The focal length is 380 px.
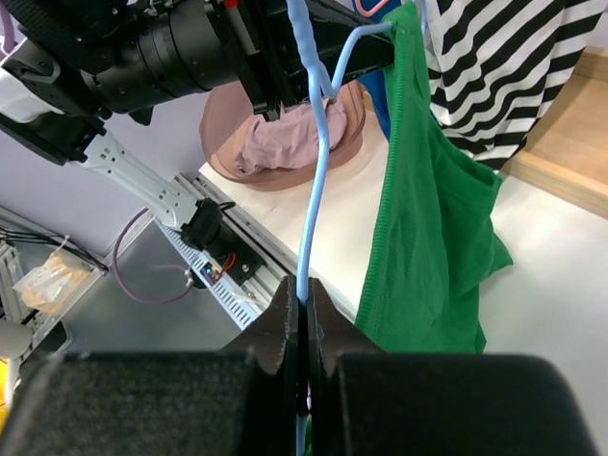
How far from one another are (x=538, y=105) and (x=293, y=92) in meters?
0.43

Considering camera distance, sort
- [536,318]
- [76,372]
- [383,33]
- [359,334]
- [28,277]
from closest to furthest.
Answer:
1. [76,372]
2. [359,334]
3. [383,33]
4. [536,318]
5. [28,277]

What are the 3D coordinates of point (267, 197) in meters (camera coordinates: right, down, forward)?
(-0.077, -0.065, 0.809)

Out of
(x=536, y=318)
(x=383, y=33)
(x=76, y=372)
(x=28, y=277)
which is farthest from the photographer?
(x=28, y=277)

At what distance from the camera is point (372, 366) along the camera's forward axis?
33mm

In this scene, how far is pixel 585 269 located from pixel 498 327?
0.14m

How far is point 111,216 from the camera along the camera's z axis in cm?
91.7

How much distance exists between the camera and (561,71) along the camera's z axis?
1.700 ft

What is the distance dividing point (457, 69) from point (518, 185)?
25.4cm

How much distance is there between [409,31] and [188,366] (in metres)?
0.26

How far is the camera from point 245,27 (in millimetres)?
211

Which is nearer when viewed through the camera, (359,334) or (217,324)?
(359,334)

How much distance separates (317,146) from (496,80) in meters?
0.39

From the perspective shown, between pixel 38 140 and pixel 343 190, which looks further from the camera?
pixel 343 190

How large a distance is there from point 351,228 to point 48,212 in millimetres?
660

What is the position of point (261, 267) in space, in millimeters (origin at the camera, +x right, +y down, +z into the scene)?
(-82, 77, 727)

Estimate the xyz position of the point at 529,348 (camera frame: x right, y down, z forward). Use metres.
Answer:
(0.295, 0.158, 0.483)

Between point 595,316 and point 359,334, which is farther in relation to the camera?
point 595,316

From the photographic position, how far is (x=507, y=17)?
44.1 centimetres

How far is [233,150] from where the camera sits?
86.9 centimetres

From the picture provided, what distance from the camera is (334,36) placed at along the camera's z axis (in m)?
0.23

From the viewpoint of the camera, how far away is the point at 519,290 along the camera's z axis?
0.52 m

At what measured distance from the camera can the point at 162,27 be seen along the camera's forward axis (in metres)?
0.23
